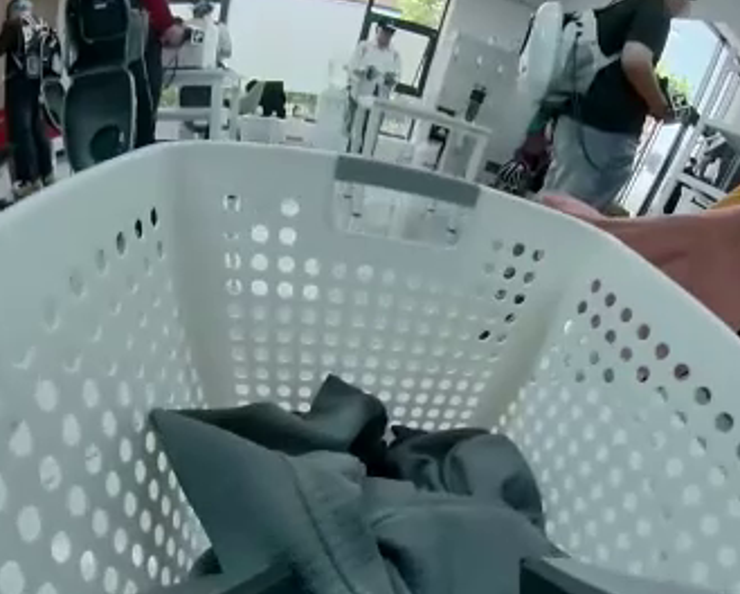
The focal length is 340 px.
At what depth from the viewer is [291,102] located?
4.420 m

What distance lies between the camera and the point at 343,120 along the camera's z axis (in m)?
4.088

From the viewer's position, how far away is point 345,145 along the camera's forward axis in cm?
421.0

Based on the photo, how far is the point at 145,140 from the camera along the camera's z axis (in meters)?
1.357

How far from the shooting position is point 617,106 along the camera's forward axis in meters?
1.021

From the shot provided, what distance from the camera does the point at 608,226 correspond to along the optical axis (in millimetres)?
783

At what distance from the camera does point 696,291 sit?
664 millimetres

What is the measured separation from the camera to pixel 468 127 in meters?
2.153
